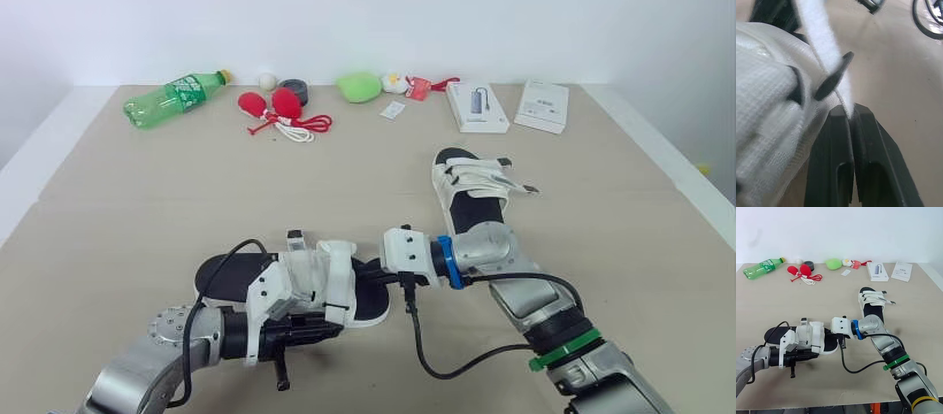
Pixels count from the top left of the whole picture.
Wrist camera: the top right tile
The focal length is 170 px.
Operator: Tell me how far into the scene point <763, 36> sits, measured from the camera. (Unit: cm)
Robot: about 7.5 centimetres
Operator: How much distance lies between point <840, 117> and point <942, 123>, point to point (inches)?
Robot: about 5.3 inches
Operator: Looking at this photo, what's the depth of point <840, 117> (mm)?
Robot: about 70 millimetres
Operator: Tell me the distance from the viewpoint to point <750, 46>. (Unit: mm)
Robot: about 69 millimetres
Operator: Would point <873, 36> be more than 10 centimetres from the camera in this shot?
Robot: yes
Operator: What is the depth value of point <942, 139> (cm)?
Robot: about 14.8 centimetres
